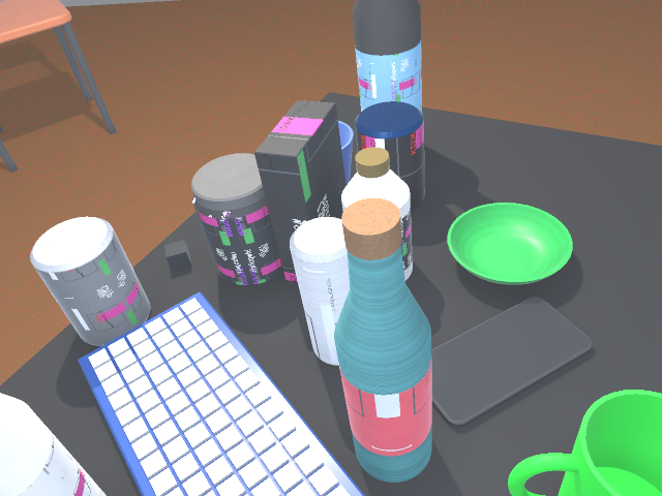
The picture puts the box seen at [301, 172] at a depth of 19.1 inches.
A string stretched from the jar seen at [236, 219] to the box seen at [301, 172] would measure 3.3 inches.
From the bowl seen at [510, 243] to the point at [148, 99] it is 84.4 inches.
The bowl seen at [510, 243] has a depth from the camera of 23.0 inches.
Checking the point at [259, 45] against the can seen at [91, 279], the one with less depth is the can seen at [91, 279].
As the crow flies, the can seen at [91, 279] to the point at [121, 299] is 1.6 inches.
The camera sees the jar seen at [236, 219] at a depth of 20.7 inches.
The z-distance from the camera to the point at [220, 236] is 21.3 inches.
